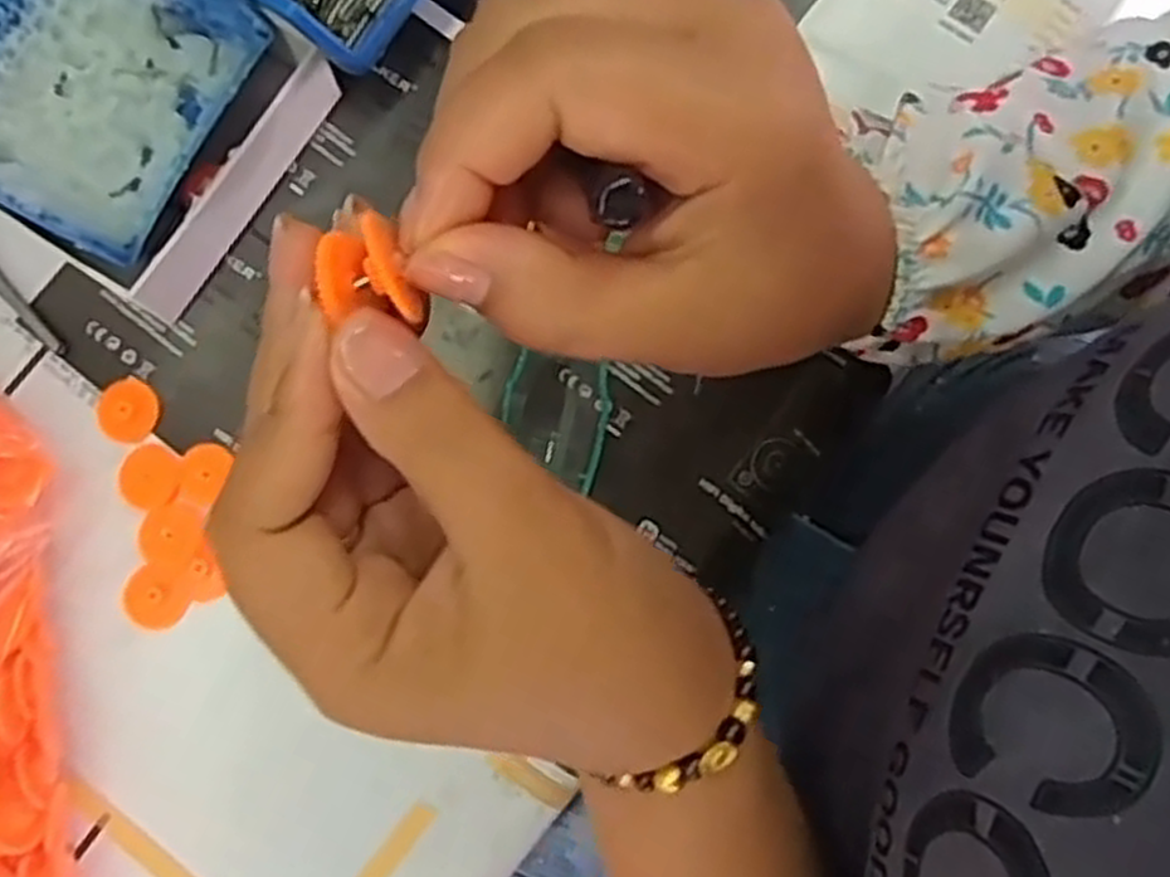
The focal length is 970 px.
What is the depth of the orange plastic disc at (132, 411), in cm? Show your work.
Opposite edges: (129, 378), (129, 445)
Physical size: about 2.4 cm
Size in the image = 445 - 378 = 67 px
Distance = focal length * physical size / size in the image = 970 * 2.4 / 67 = 34.7 cm
